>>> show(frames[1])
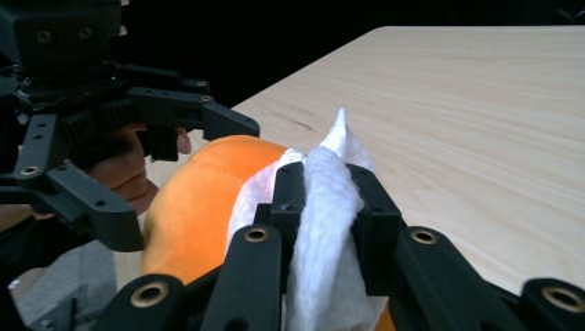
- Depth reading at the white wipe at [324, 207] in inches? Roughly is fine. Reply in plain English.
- 3 inches or so.
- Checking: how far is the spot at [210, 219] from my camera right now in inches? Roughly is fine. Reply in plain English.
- Looks like 4 inches.
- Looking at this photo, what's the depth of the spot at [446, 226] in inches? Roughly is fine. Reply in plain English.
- It's 8 inches away.
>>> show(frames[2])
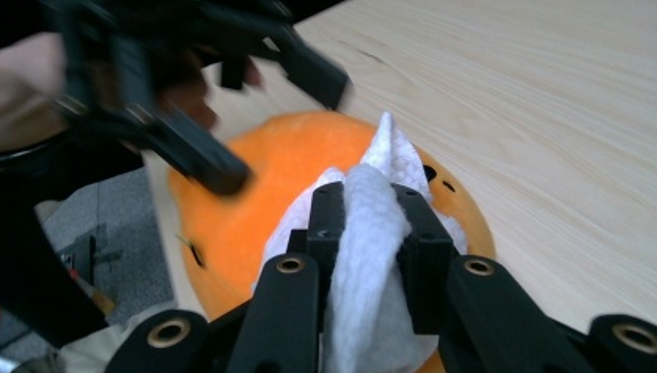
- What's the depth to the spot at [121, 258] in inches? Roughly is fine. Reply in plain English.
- Estimated at 48 inches.
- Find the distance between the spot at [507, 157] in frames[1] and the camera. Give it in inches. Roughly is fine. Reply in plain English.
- It's 10 inches away.
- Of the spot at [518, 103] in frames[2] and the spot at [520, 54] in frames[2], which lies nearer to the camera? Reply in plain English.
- the spot at [518, 103] in frames[2]
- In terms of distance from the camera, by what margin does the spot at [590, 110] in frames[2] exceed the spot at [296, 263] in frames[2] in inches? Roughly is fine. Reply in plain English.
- 7 inches farther.
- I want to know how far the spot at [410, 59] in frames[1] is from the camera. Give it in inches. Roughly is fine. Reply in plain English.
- Roughly 18 inches from the viewpoint.
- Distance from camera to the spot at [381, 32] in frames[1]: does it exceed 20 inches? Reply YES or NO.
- YES.
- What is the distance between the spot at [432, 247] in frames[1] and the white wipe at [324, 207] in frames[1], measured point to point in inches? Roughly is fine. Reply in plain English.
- About 1 inch apart.
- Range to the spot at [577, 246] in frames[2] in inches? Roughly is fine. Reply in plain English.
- 7 inches from the camera.
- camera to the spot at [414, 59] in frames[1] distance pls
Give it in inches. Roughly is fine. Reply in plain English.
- I'd estimate 18 inches.
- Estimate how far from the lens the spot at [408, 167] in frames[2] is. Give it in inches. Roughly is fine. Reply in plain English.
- Roughly 5 inches.
